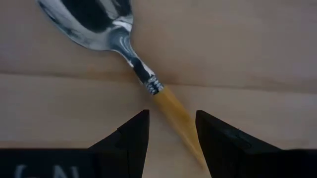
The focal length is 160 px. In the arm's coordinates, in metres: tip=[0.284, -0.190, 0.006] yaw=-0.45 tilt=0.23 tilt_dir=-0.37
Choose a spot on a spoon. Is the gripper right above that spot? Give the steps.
Spoon: pixel (124, 49)
Going straight down, the gripper lands at: (173, 116)
Error right in the picture ≈ -0.030 m
Error up in the picture ≈ 0.046 m
Picture right, in the arm's axes = (cos(yaw), sin(yaw)) = (cos(-0.45), sin(-0.45)) = (0.900, -0.435)
Picture up, in the arm's axes = (-sin(yaw), cos(yaw)) = (0.435, 0.900)
Move = error right × picture right + error up × picture up = -0.030 × (0.900, -0.435) + 0.046 × (0.435, 0.900) = (-0.007, 0.054) m
New position = tip + move = (0.284, -0.190) + (-0.007, 0.054) = (0.277, -0.136) m
Length of the move = √((-0.007)² + 0.054²) = 0.054 m
Lined up (within 0.02 m)? 0.054 ≥ 0.02, so no
